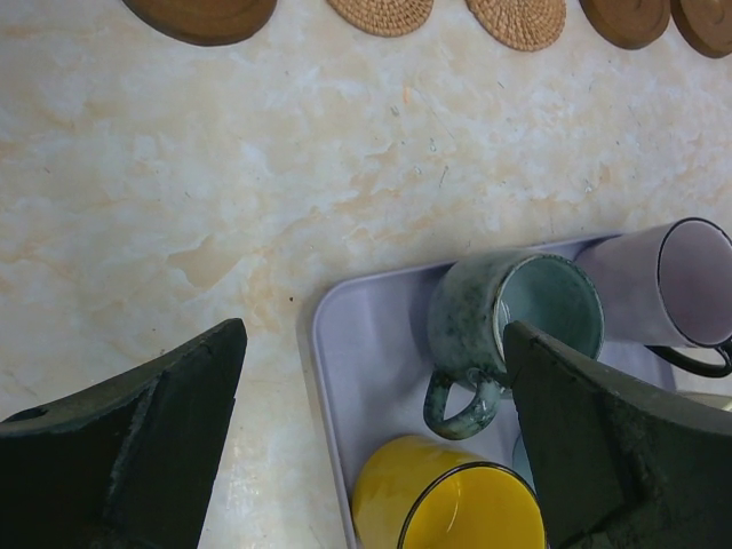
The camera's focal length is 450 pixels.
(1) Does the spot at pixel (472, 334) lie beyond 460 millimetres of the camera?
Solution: No
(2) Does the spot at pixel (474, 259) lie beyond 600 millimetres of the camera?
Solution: No
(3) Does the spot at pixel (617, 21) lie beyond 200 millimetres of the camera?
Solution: Yes
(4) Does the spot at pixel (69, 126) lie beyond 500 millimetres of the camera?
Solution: No
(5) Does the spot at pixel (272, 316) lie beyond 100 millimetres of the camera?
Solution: Yes
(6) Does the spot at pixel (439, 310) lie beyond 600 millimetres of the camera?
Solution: No
